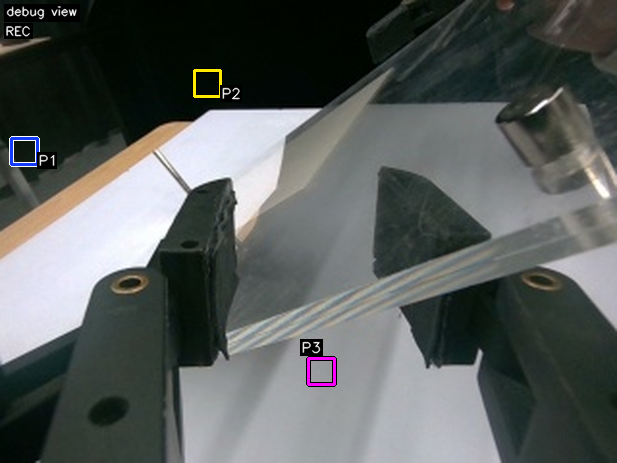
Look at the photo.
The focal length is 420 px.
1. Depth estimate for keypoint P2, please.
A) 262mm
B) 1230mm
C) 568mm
B) 1230mm
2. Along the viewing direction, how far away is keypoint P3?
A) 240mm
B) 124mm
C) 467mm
A) 240mm
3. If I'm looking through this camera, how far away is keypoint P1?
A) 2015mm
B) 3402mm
A) 2015mm
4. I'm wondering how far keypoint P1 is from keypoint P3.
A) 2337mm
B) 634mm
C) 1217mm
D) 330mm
A) 2337mm
